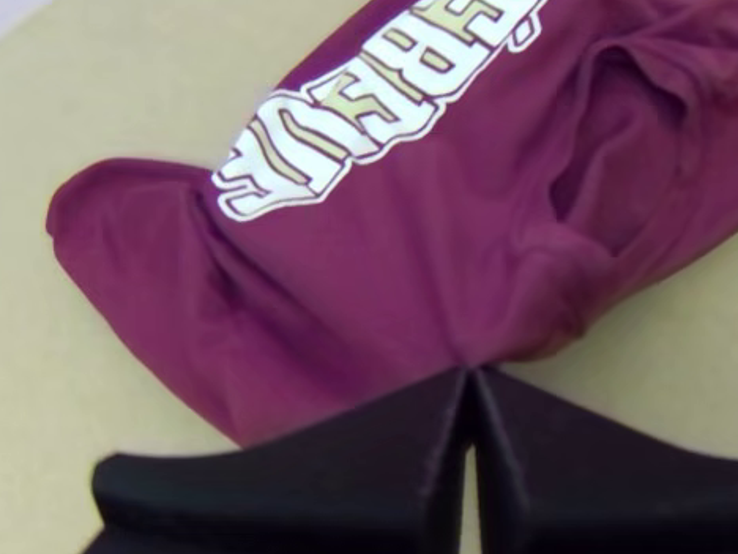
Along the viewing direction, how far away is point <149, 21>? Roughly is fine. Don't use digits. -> Thirty-five centimetres.
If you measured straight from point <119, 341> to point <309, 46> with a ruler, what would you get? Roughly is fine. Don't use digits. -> Twenty-one centimetres.
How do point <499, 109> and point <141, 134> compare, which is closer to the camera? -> Point <499, 109>.
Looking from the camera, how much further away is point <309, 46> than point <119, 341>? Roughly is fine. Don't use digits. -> Six centimetres.
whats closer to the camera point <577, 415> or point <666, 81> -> Point <577, 415>.
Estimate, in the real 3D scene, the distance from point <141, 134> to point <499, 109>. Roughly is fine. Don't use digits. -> Twenty-two centimetres.
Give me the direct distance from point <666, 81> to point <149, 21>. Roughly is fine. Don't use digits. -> Thirty-five centimetres.
